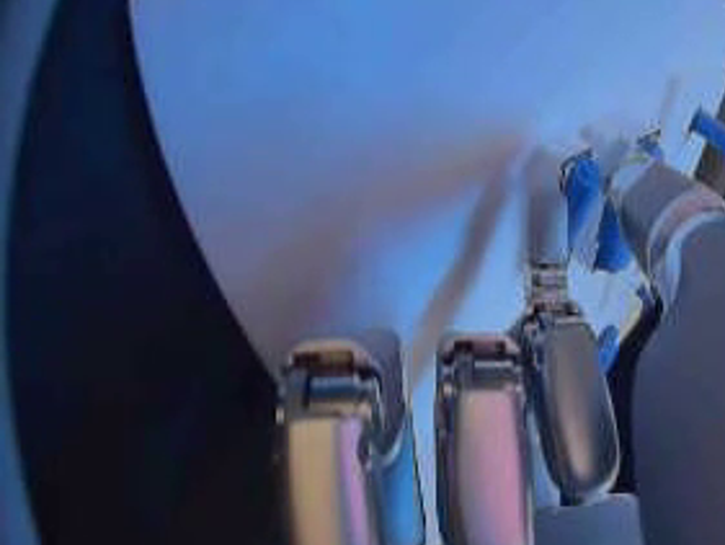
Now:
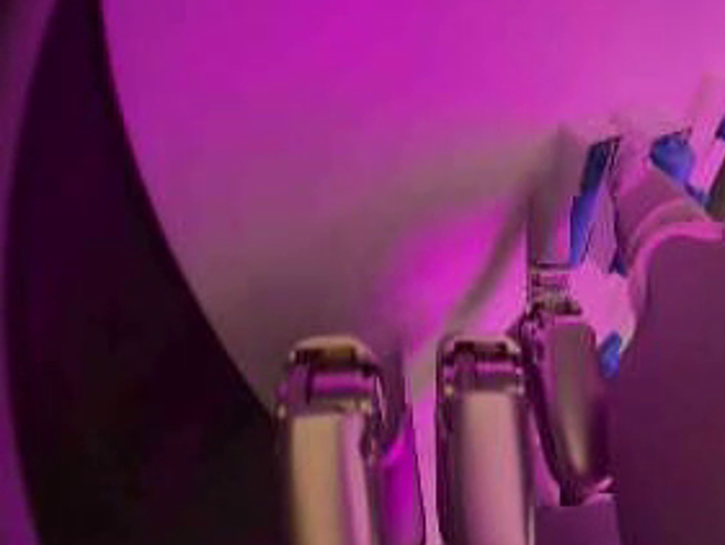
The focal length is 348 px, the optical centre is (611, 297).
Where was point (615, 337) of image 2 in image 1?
[611, 328]
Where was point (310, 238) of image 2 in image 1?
[342, 272]
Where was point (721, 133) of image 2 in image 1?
[695, 127]
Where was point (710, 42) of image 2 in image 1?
[677, 48]
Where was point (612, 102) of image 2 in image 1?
[587, 119]
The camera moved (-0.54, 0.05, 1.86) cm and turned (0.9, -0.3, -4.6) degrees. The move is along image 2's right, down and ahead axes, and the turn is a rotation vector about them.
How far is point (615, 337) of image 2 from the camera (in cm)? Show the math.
Same point in image 1: (611, 328)
Lens distortion: too large to triangulate
Depth by eye: about 37.8 cm
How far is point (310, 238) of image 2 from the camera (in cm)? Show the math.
Same point in image 1: (342, 272)
Lens distortion: too large to triangulate
Depth by eye: about 6.0 cm
